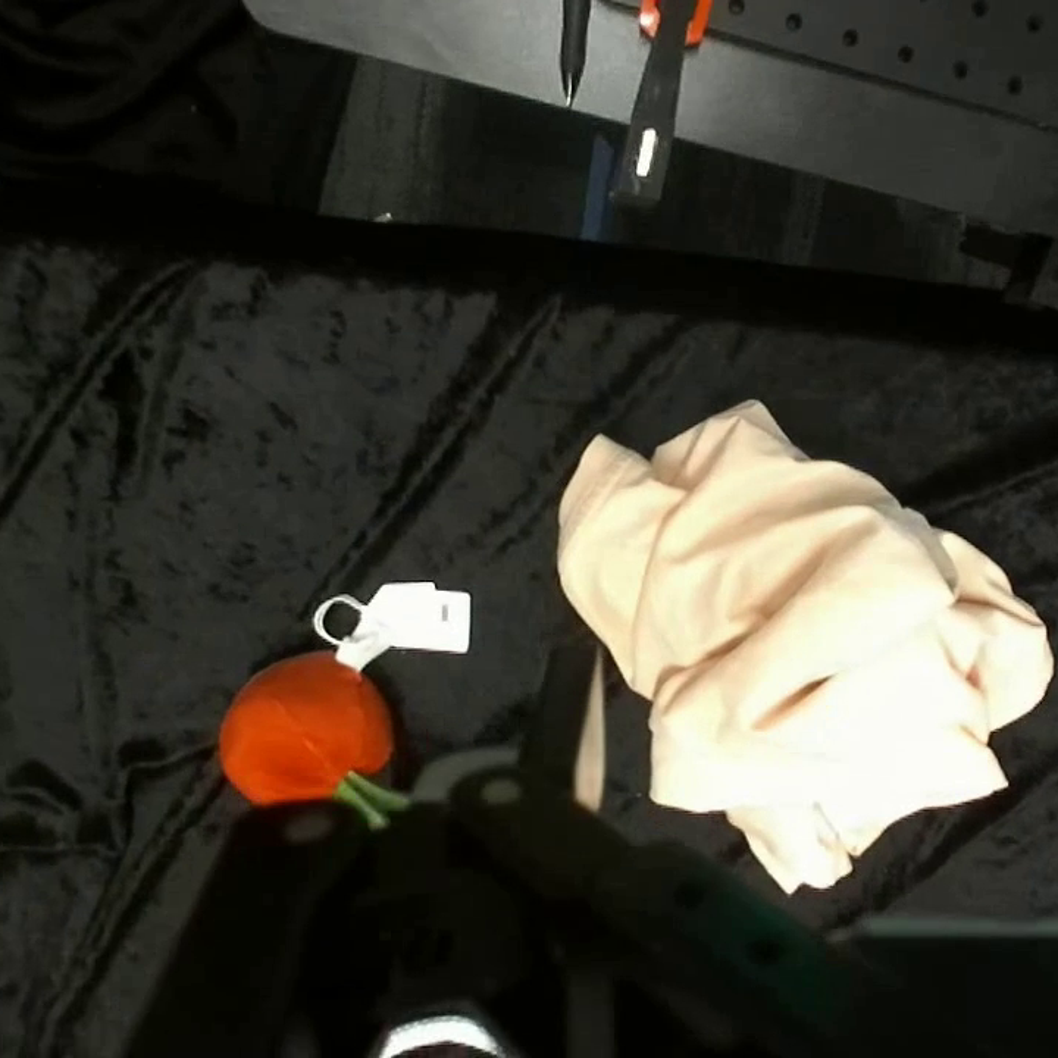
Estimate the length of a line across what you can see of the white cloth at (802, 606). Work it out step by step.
Actual span ≈ 18.2 cm
Opposite edges: (668, 804), (883, 488)
Apparent span = √((883 - 668)² + (804 - 488)²) = 382 px
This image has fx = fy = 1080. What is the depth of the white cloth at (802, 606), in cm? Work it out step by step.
Depth = focal length × actual span / apparent span = 1080 × 18.2 / 382 = 51.5 cm
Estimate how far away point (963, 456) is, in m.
0.53
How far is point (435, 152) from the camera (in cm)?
124.7
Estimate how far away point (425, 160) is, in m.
1.25
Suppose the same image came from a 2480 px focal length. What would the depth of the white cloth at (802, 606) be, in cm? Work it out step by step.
Depth = focal length × actual span / apparent span = 2480 × 18.2 / 382 = 118.2 cm
